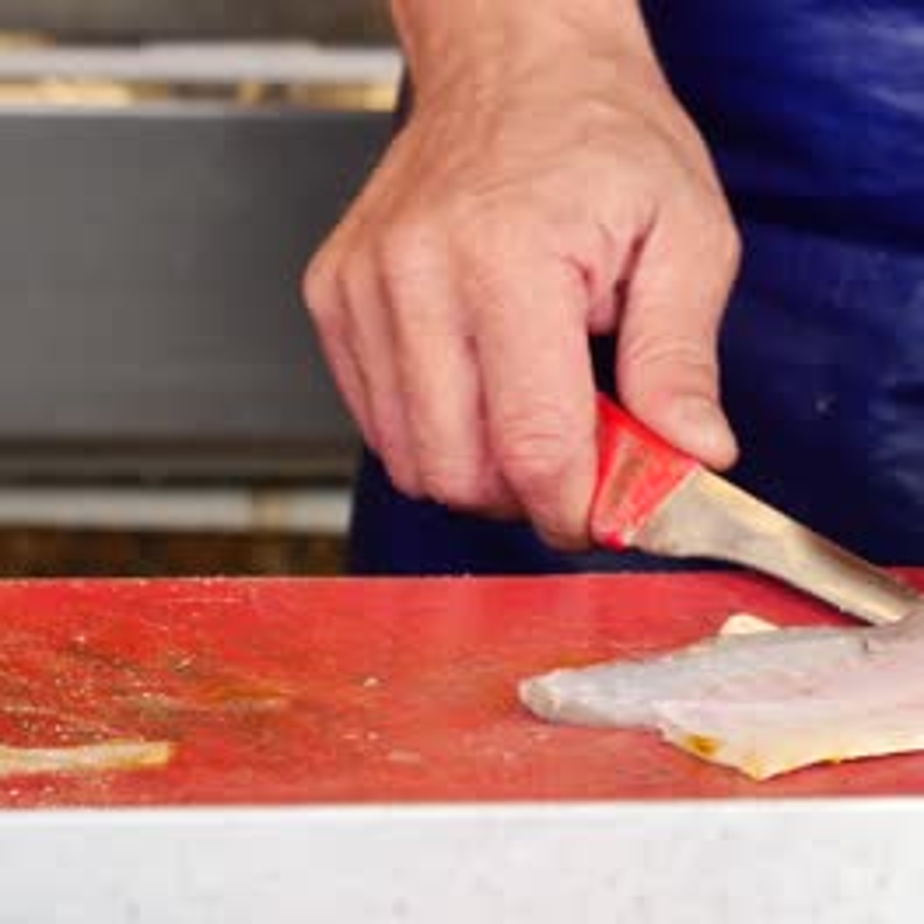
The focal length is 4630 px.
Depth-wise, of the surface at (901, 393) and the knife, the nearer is the knife.
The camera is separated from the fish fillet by one hundred centimetres.
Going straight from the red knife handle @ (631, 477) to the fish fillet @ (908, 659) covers sixteen centimetres.
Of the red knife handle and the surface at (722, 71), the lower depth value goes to the red knife handle.
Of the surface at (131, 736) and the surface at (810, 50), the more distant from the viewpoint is the surface at (810, 50).
